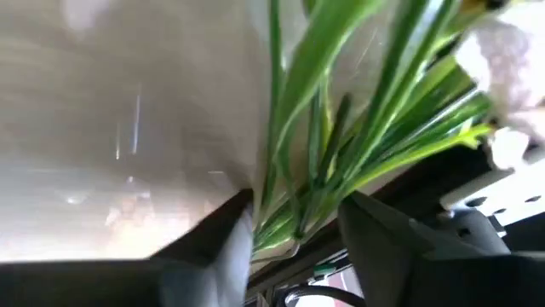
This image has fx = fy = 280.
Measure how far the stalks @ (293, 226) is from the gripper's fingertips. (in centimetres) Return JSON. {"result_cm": 1}
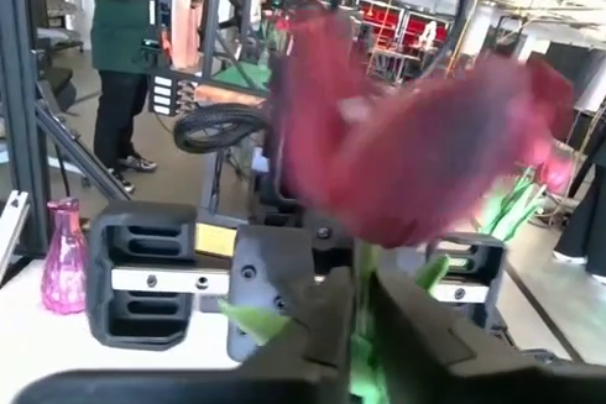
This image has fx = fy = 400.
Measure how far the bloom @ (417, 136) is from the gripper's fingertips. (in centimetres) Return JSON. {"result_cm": 4}
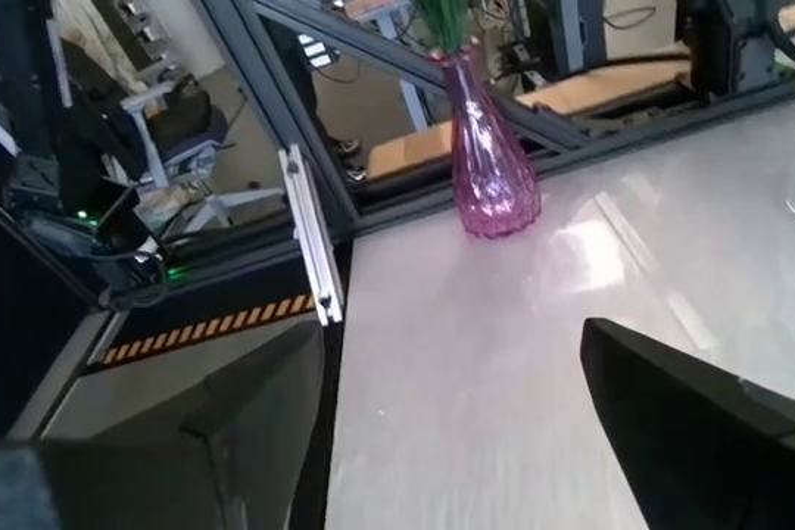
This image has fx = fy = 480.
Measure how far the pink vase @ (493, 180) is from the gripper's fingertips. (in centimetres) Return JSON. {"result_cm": 27}
